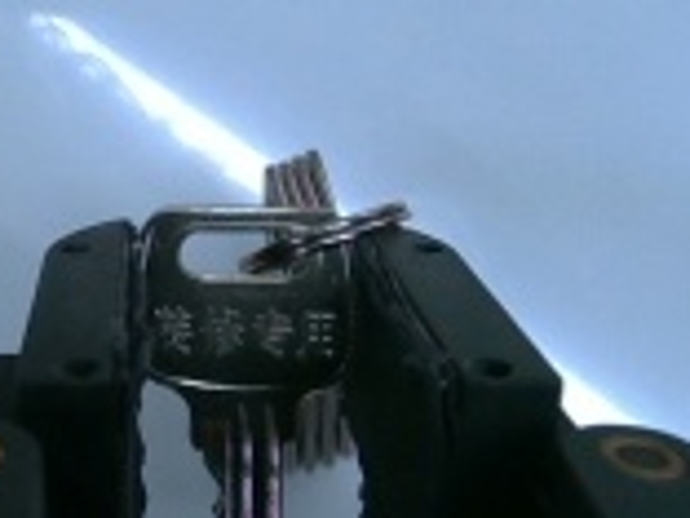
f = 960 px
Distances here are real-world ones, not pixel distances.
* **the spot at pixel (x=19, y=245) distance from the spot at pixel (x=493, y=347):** 0.099 meters.
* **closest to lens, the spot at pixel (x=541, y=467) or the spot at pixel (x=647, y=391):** The spot at pixel (x=541, y=467).
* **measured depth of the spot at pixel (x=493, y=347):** 0.080 meters.
